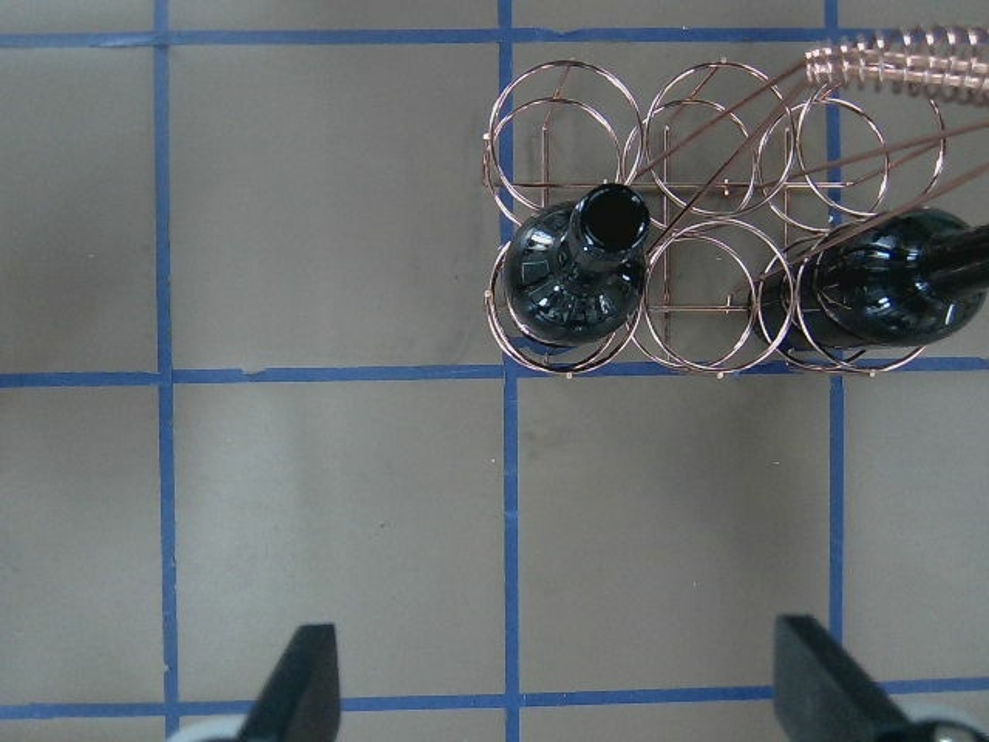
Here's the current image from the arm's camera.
**Question:** Would cropping away the right half of the photo leave the coiled handle in it? Format: JSON
**Answer:** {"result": "no"}

**Question:** If a marble started at the coiled handle and rolled straight toward the right edge of the photo, would it cross the photo's centre line? Format: JSON
**Answer:** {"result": "no"}

**Question:** Ranked by vertical place in the image, with rank 1 nearest the top edge, which of the bottle near (581, 240) or the coiled handle has the lower-numbered rank? Format: JSON
**Answer:** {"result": "the coiled handle"}

